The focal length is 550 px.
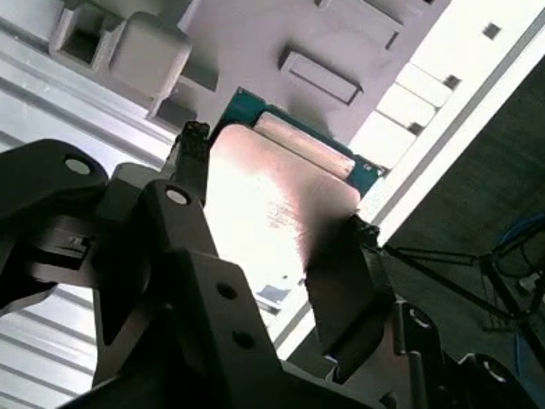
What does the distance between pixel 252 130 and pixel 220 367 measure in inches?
3.05

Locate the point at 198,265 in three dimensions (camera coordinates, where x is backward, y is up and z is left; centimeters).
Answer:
(-8.7, -1.0, 1.2)

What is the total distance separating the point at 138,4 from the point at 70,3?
0.045 m

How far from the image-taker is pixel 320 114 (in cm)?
40.1

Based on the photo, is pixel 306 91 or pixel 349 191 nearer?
pixel 349 191

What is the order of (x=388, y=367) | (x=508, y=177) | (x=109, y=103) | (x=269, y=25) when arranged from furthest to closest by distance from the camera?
(x=508, y=177) → (x=109, y=103) → (x=269, y=25) → (x=388, y=367)

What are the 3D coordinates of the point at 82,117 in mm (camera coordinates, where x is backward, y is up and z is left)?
(-402, 64, 140)

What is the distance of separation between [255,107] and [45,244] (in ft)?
0.205

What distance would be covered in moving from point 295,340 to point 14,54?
334 mm

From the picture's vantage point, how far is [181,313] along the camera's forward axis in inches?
3.16

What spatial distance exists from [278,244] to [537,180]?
1.395 meters

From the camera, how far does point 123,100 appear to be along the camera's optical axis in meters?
0.397

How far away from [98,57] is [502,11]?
10.35 inches

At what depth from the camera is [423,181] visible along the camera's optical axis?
1.437 ft

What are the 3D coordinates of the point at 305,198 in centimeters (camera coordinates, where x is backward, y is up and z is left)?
(-14.6, 0.1, -0.8)

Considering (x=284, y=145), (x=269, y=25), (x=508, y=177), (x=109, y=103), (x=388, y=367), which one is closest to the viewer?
(x=388, y=367)

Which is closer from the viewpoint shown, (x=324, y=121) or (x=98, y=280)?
(x=98, y=280)

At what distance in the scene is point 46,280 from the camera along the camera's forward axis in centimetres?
10.1

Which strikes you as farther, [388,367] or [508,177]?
[508,177]

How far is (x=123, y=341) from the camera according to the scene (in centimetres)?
9.4

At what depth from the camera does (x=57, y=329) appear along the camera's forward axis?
500 mm

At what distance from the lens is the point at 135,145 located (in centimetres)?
41.5

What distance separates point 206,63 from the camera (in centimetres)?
38.0
